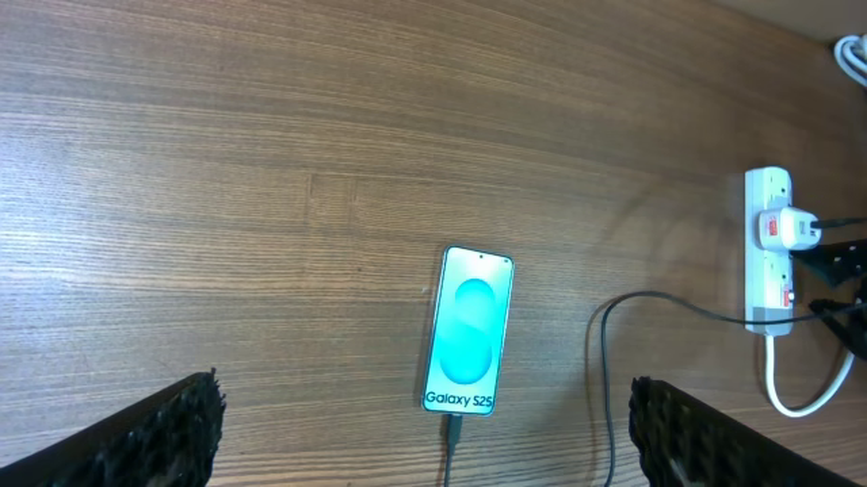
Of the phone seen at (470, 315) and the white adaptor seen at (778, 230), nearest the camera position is the phone.
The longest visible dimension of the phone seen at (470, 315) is 14.5 centimetres.
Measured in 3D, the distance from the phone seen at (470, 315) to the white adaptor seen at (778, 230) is 38.6 centimetres.
